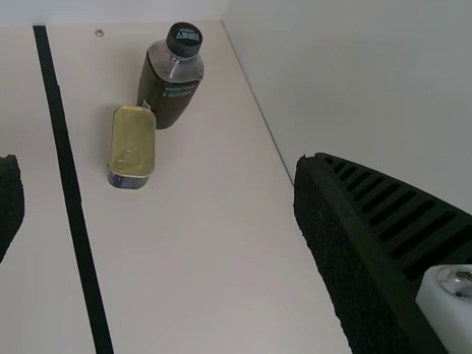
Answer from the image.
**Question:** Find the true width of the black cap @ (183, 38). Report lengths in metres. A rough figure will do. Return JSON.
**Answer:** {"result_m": 0.04}

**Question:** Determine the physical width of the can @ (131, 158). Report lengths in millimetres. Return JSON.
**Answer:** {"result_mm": 54}

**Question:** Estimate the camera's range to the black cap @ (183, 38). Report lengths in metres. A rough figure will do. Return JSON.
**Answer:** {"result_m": 0.45}

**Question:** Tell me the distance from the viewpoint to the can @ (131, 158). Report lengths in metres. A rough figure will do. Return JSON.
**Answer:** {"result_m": 0.49}

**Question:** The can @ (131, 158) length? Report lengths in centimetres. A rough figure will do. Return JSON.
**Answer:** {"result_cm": 11}

